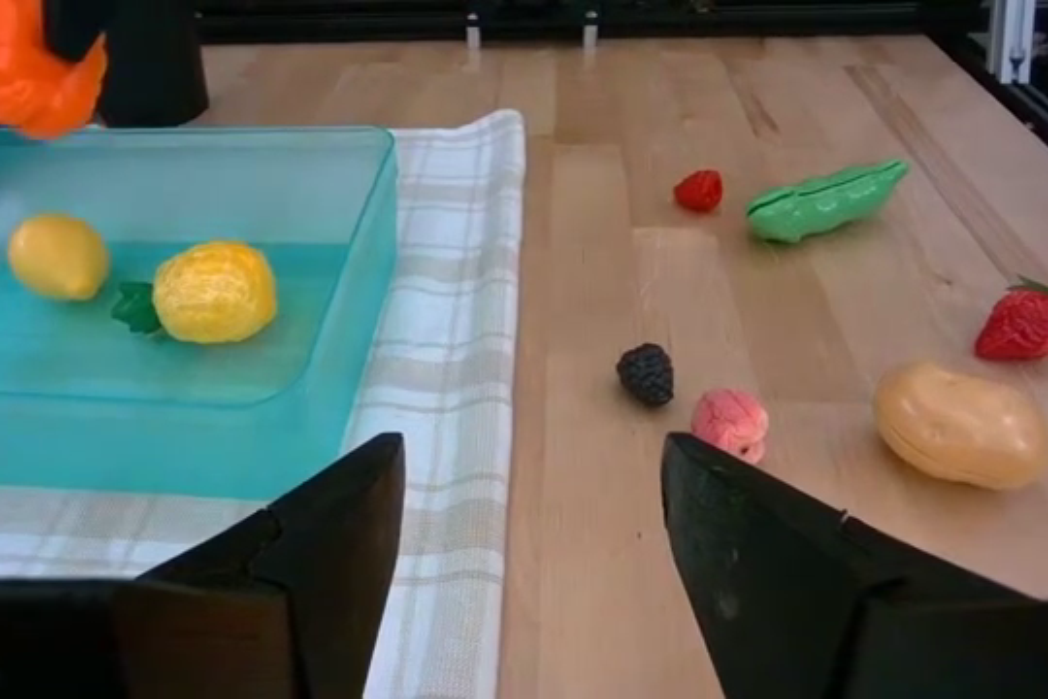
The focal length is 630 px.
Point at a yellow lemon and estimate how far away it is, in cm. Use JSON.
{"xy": [57, 251], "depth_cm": 30.7}
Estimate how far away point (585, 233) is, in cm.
36.4
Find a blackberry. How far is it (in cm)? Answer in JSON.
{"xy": [643, 367], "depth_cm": 26.4}
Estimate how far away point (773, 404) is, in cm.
27.0
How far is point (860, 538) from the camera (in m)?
0.07
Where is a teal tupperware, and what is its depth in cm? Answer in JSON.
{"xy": [49, 420], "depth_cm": 20.9}
